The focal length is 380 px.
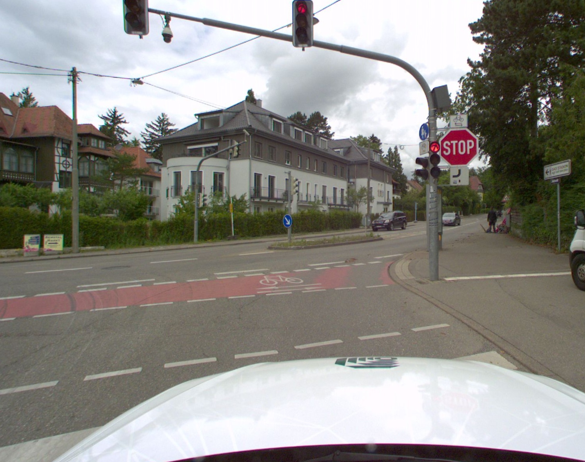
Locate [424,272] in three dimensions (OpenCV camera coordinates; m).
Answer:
(3.45, 1.07, 9.51)

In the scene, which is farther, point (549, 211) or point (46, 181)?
point (46, 181)

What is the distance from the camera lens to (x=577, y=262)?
665 centimetres

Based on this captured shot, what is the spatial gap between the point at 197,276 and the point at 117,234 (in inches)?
674

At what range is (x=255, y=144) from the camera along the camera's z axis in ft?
124

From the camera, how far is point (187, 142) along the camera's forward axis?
41.0 metres

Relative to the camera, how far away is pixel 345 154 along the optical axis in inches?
2414

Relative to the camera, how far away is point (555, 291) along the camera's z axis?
6494mm

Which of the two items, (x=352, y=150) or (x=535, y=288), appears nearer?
(x=535, y=288)

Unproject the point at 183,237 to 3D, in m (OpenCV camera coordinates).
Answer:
(-6.93, 0.39, 27.12)

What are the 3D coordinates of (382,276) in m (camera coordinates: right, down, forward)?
(2.33, 1.14, 9.46)

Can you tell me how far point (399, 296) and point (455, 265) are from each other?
4.38 metres

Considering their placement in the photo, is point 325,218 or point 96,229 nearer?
point 96,229

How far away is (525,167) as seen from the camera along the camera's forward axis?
1944 centimetres

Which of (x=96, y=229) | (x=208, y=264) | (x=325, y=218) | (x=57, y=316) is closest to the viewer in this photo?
(x=57, y=316)

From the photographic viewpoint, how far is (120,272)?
1231 centimetres

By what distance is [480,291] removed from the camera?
7.29 meters

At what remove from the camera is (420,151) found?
28.7 feet

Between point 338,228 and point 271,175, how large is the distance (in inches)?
347

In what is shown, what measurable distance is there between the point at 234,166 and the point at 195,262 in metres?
25.1

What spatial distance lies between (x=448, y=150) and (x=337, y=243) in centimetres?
1069

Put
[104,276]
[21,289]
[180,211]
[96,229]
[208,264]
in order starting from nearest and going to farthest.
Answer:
[21,289], [104,276], [208,264], [96,229], [180,211]

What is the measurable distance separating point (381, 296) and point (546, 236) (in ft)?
36.4
